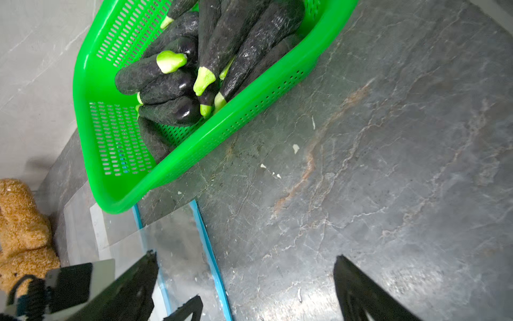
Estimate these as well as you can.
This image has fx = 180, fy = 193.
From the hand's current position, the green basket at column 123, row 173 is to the left.
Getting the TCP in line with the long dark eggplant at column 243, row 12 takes 0.006 m to the left and 0.136 m up.
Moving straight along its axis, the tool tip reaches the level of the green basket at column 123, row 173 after 0.181 m.
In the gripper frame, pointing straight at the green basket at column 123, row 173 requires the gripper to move down.
